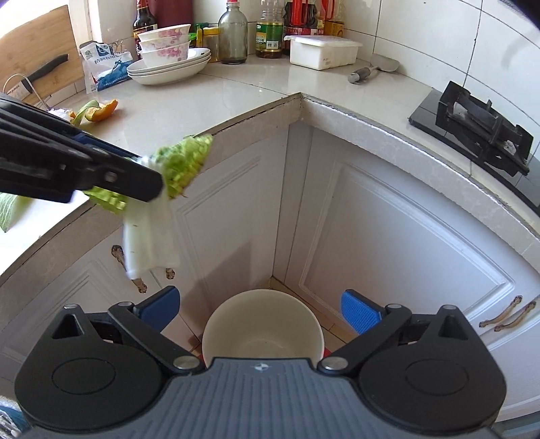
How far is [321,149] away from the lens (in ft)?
1.56

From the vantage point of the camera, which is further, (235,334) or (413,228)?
(235,334)

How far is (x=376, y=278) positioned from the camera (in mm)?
576

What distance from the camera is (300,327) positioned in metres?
0.57

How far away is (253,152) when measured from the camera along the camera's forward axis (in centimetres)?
45.8

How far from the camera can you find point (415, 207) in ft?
1.28

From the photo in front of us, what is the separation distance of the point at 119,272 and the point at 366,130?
44.3 cm

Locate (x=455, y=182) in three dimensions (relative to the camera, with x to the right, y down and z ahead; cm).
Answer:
(27.6, -7.1, 27.4)

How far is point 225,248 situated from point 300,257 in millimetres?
283

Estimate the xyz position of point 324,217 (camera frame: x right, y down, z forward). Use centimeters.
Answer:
(15.1, -3.7, 59.5)

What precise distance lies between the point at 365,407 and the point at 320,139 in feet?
1.60

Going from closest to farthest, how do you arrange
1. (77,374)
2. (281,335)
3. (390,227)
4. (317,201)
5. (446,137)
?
(77,374), (446,137), (390,227), (317,201), (281,335)

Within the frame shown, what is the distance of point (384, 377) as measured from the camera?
0.04 meters

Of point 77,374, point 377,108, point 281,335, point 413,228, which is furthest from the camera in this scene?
point 281,335

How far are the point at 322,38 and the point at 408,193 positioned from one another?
44.6cm

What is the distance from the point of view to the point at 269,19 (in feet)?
1.54

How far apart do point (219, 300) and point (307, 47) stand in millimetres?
703

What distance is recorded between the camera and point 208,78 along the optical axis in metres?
0.42

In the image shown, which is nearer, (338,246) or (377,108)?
(377,108)

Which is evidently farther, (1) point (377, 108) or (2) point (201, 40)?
(2) point (201, 40)

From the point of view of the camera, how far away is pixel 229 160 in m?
0.42

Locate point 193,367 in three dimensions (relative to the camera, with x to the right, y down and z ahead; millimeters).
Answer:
(-16, 32, 51)

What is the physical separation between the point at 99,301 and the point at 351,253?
1.819 feet
